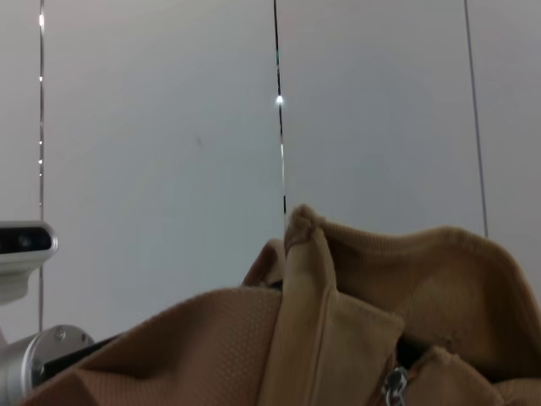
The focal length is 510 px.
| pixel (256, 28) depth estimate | 78.5 centimeters. |
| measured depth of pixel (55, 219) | 75.2 centimeters. |
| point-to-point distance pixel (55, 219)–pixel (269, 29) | 42.5 centimeters. |
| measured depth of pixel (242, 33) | 78.6 centimeters. |
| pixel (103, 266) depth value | 77.1 centimeters. |
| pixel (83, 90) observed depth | 77.1 centimeters. |
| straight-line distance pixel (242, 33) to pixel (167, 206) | 29.0 centimeters. |
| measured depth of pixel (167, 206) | 79.6 centimeters. |
